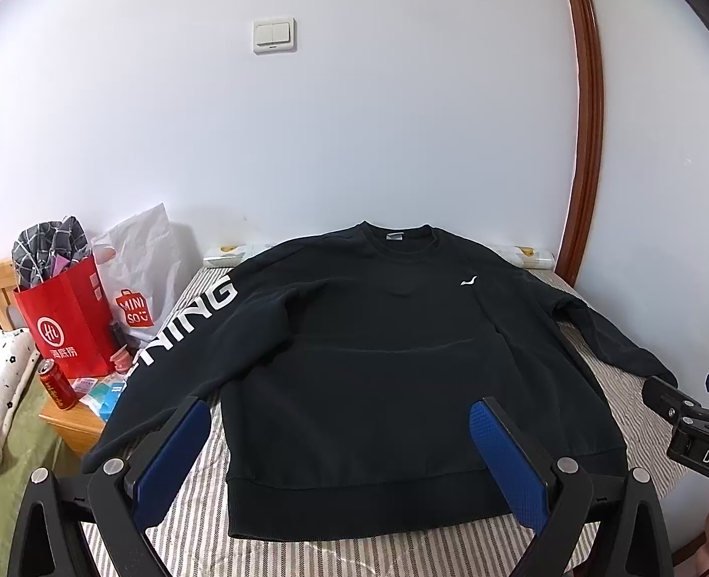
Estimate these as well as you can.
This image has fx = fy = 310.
Find the distance between the point at (x=408, y=224) and the camera. I need it in m.
Maybe 0.665 m.

Quick check: how far is the point at (x=396, y=115) from the point at (x=408, y=224) (m)?
About 0.239 m apart.

Which has the lower depth value, the point at (x=582, y=210) or the point at (x=396, y=115)?
The point at (x=396, y=115) is in front.

Need depth of the point at (x=236, y=131) from the camera. I need it in m.
The depth is 0.540 m.

So how far away from us is the point at (x=283, y=187) in this picture (m)?
Maybe 0.607 m.

Tell me whether the point at (x=268, y=484) is closer to the camera than the point at (x=446, y=564).
No

